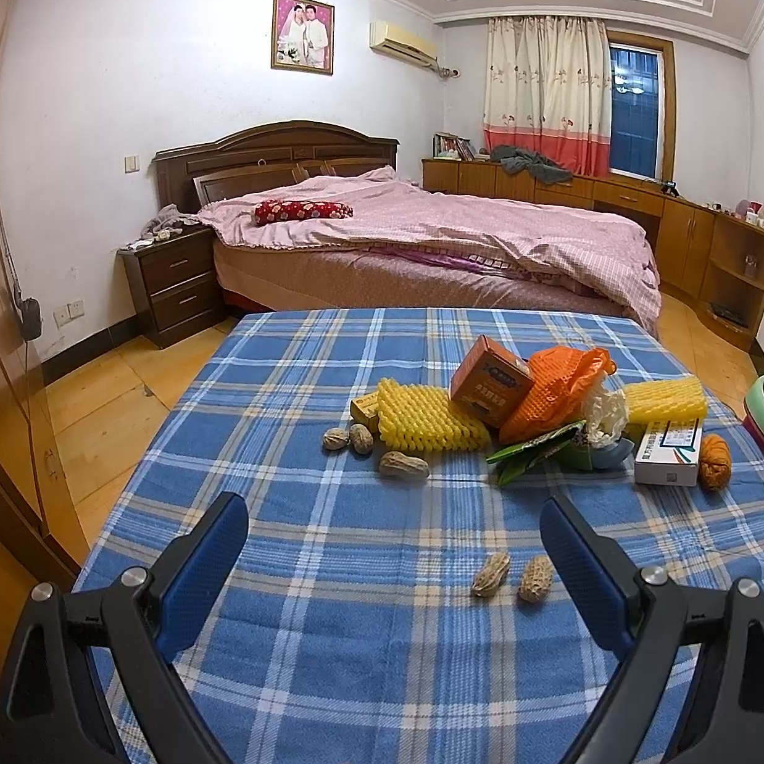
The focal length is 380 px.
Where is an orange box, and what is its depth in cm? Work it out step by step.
Pixel: (490, 381)
Opposite edges: (468, 411), (512, 353)
Size in the image = √((512 - 468)² + (411 - 353)²) = 73 px
Real size ≈ 5.3 cm
Depth = focal length × real size / size in the image = 380 × 5.3 / 73 = 27.6 cm
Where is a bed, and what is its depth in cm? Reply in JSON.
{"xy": [432, 255], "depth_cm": 107.8}
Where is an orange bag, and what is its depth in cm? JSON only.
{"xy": [561, 384], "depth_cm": 23.6}
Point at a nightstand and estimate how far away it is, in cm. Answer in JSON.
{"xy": [176, 286], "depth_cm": 155.9}
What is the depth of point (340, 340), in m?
0.419
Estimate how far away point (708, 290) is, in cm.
199.3
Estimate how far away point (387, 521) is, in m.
0.218
